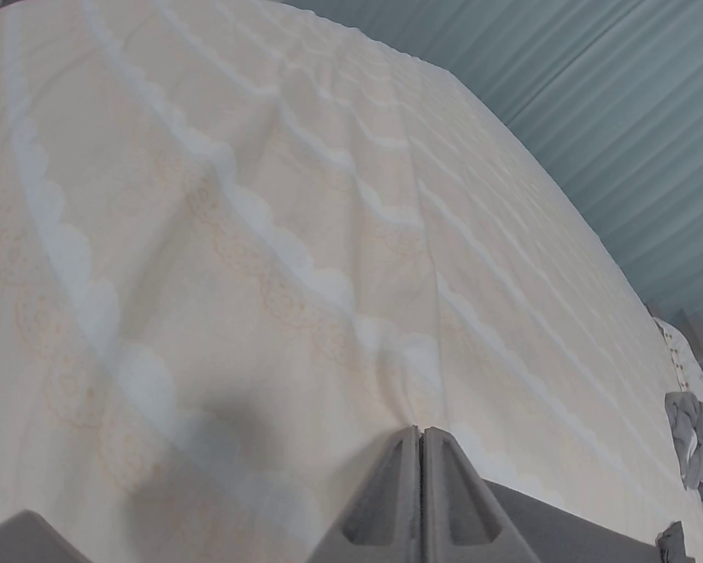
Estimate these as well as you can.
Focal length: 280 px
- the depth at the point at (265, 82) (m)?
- 0.201 meters
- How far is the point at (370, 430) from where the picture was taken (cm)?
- 10.3 centimeters
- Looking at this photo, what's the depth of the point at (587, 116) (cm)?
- 89.2 centimeters
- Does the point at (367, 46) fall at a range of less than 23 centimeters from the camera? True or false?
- false
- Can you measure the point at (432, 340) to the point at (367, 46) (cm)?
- 57.9 centimeters
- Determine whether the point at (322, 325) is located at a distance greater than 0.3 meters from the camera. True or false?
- false
